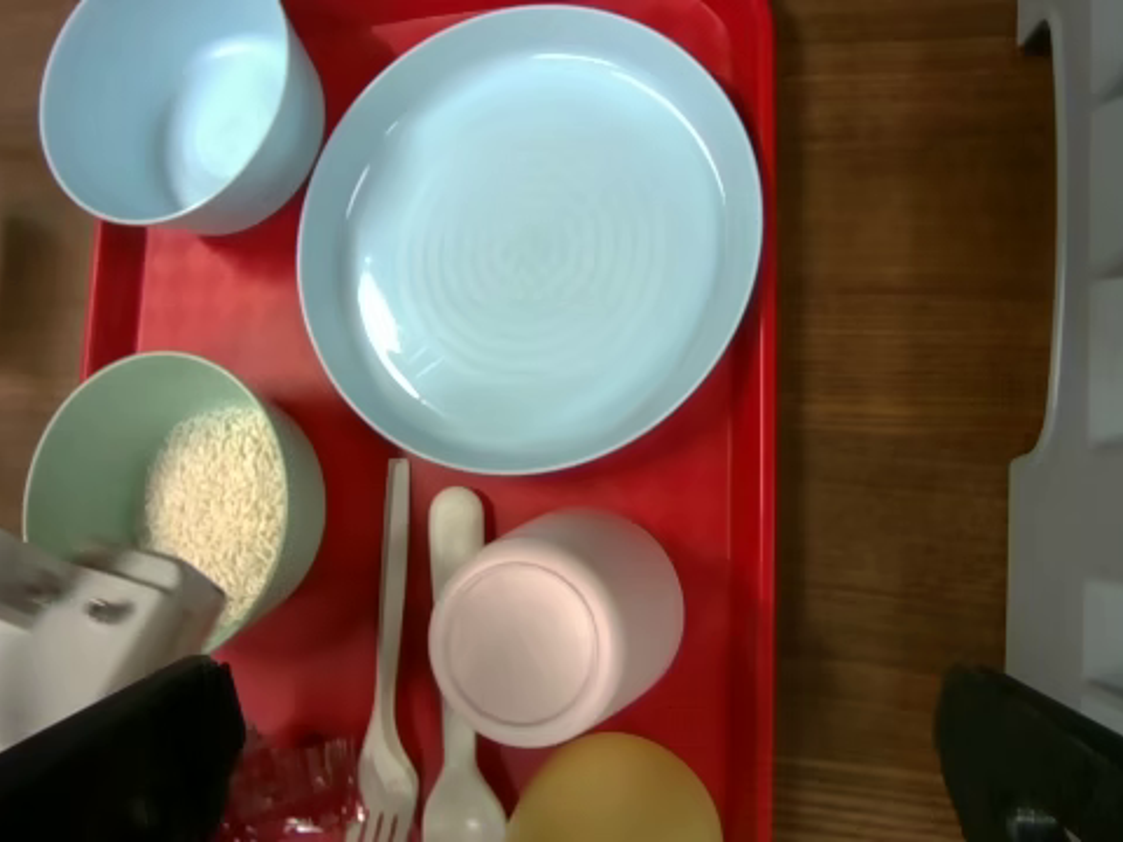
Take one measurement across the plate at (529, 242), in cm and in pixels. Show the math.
Real size ≈ 18.5 cm
Edge pixels: (300, 240), (761, 240)
Apparent size = 761 − 300 = 461 px
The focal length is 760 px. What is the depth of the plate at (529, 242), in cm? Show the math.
Depth = focal length × real size ÷ apparent size = 760 × 18.5 ÷ 461 = 30.5 cm
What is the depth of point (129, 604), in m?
0.20
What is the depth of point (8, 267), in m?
0.37
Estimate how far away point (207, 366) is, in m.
0.29
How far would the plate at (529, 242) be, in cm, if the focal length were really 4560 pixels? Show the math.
Depth = focal length × real size ÷ apparent size = 4560 × 18.5 ÷ 461 = 183.0 cm
